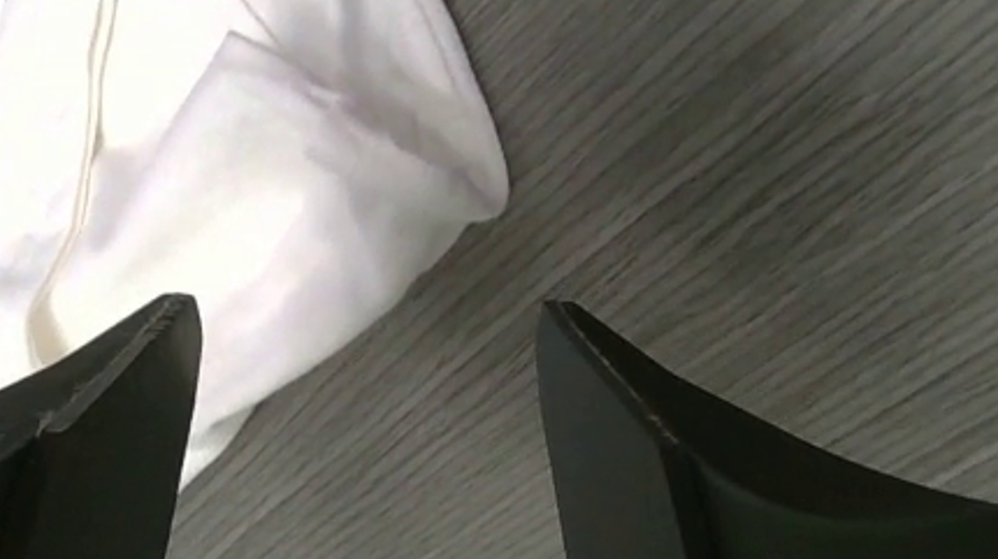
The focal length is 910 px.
To be in line with the white t-shirt at (47,35), the fingertips should slide 9.2cm left.
In the gripper's forward direction, the gap from the tips to the white t-shirt at (47,35) measures 12.1cm.
